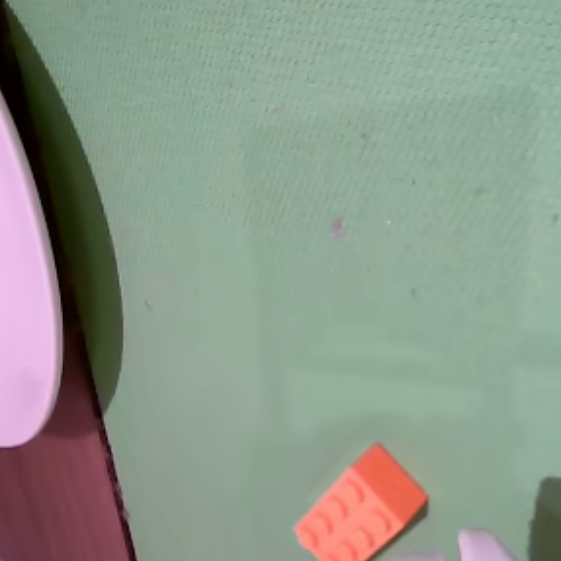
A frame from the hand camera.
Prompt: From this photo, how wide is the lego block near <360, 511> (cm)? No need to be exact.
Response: Looks like 2cm.

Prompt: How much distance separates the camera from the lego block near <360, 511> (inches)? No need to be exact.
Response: Roughly 6in.

